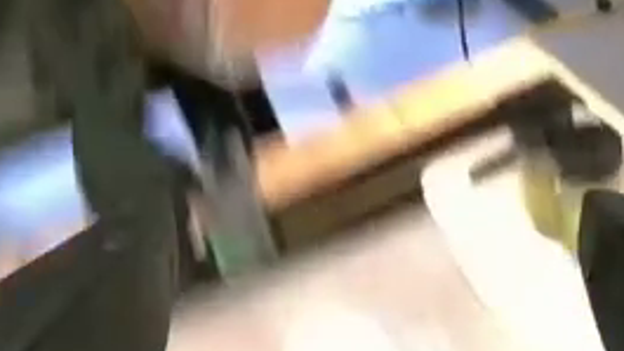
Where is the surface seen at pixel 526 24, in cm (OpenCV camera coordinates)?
(70.9, -49.9, 248.6)

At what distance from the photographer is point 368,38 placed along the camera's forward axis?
2.815 metres

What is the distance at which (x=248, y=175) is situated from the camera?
0.771 meters

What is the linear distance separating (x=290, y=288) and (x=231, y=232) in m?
0.079

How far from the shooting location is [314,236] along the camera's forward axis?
686 millimetres

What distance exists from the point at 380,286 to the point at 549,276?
14.3 cm

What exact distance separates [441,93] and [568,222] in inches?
11.79

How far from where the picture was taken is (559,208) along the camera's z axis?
521 millimetres

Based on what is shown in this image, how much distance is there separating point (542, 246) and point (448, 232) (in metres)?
0.066

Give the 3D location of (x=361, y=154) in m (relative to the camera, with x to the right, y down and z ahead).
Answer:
(0.048, -0.022, 0.749)

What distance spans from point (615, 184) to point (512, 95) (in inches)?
10.14

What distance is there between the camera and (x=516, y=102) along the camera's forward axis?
0.721m

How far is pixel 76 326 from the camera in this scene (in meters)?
0.074

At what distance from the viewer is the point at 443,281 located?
23.75 inches

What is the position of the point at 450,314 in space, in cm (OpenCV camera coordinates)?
(10.2, 10.1, 57.7)

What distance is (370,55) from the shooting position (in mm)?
2708

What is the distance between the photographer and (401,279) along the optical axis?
62.1cm
